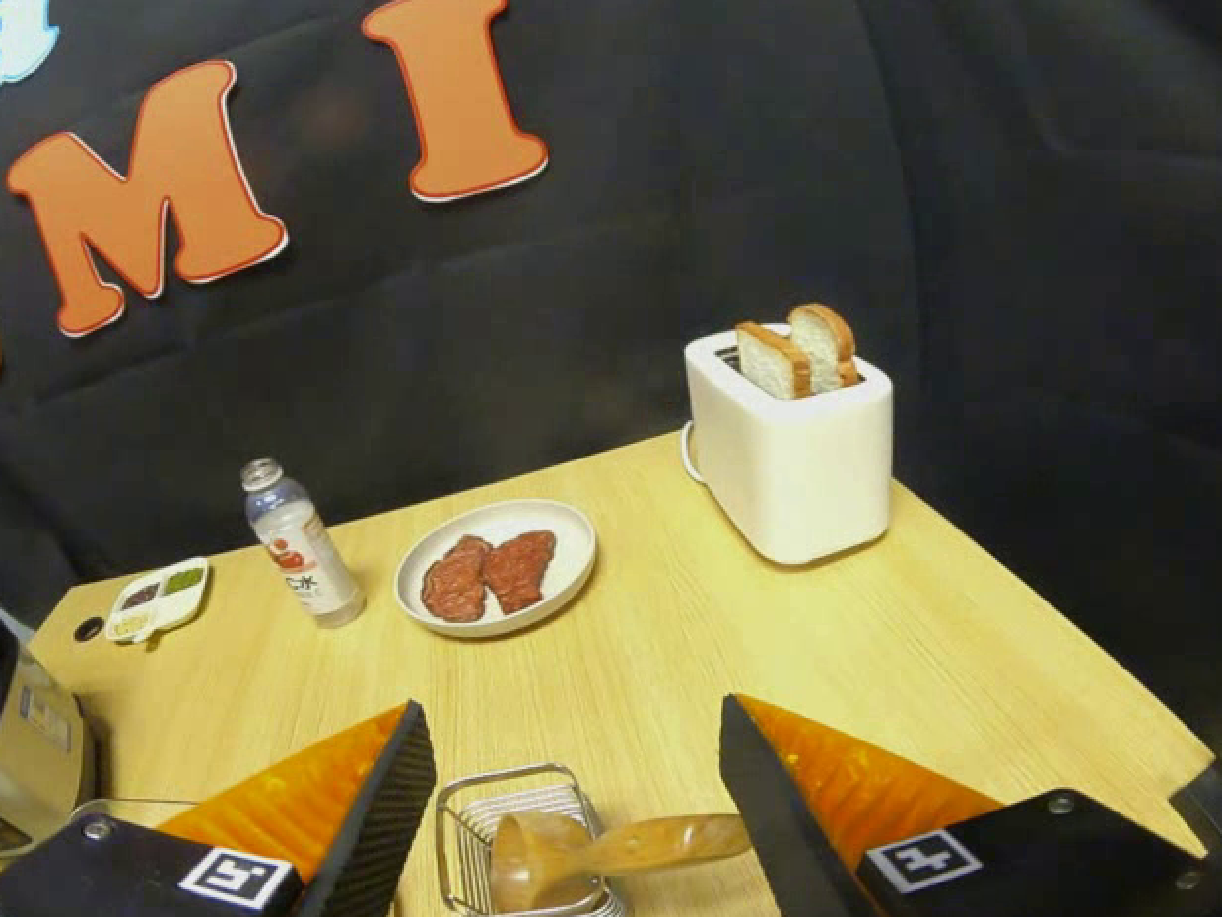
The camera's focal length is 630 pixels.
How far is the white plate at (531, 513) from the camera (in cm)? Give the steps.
Real size ≈ 20.3 cm
Edge pixels: (396, 598), (595, 541)
Apparent size = √((595 - 396)² + (598 - 541)²) = 207 px
Depth = focal length · real size / apparent size = 630 · 20.3 / 207 = 61.8 cm
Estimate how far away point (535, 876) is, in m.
0.200
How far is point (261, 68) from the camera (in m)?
0.557
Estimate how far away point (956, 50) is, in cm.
51.0
